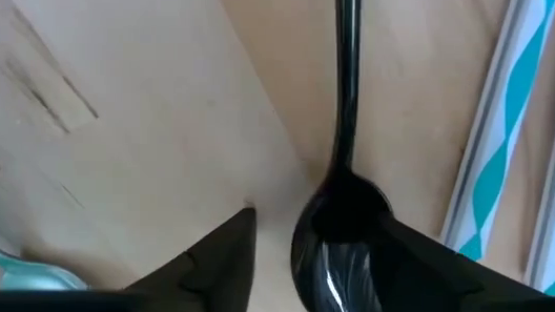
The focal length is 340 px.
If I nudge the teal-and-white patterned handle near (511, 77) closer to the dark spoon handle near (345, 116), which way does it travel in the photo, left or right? left
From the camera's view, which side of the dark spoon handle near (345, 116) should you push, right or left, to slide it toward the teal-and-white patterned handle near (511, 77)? left
